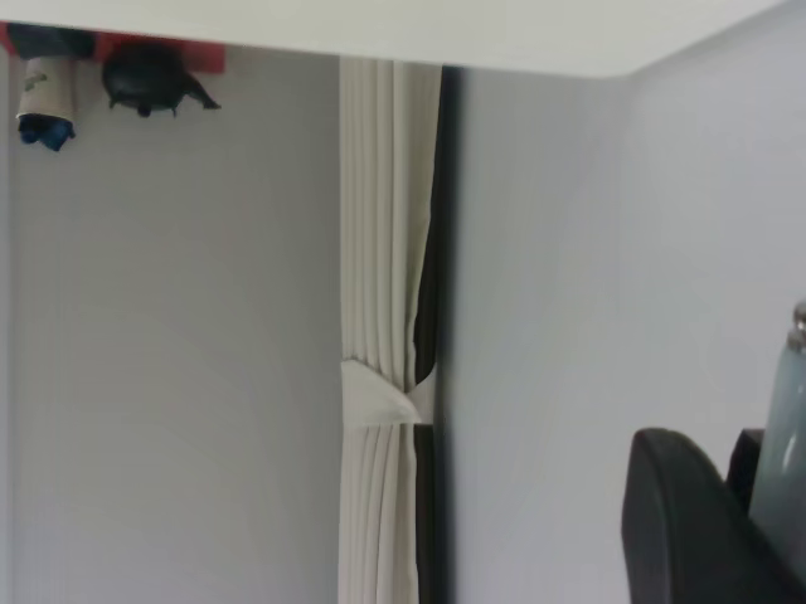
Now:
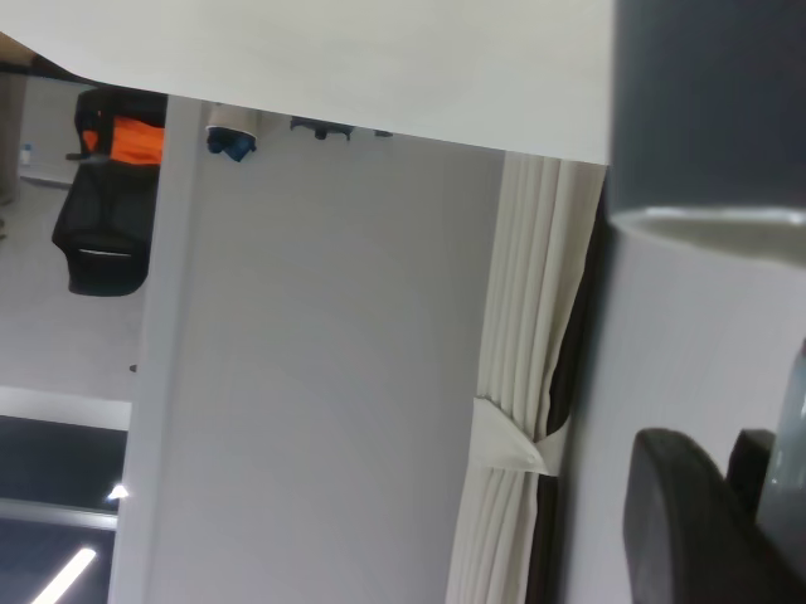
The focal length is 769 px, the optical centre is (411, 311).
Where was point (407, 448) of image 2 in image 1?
[280, 428]
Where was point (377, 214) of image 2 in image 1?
[216, 192]
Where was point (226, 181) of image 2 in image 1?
[45, 173]
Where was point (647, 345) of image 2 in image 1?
[498, 271]
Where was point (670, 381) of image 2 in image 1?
[522, 297]
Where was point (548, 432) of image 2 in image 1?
[417, 380]
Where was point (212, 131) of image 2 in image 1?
[23, 119]
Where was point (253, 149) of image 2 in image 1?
[72, 135]
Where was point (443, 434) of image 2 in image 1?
[315, 408]
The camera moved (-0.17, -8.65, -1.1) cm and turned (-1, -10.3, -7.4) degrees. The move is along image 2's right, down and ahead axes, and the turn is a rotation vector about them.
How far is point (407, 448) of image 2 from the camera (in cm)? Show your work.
In image 1: (280, 428)
Lens distortion: small
With the camera's turn undone = (280, 428) rotated by (1, 10.3, 7.4) degrees = (406, 404)
Shift in y = 404 − 448 = -44 px
Pixels from centre = 404 − 311 = 93 px
Depth = (focal length × move down − pixels from centre × move ahead) / shift = (769 × (-8.65) − 93 × (-1.1)) / (-44) = (-6651.85 − (-102.3)) / (-44) = -6549.55 / (-44) = 148.9 cm
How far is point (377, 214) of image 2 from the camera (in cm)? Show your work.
In image 1: (216, 192)
Lens distortion: small
With the camera's turn undone = (216, 192) rotated by (1, 10.3, 7.4) degrees = (375, 167)
Shift in y = 167 − 214 = -47 px
Pixels from centre = 167 − 311 = -144 px
Depth = (focal length × move down − pixels from centre × move ahead) / shift = (769 × (-8.65) − (-144) × (-1.1)) / (-47) = (-6651.85 − 158.4) / (-47) = -6810.25 / (-47) = 144.9 cm
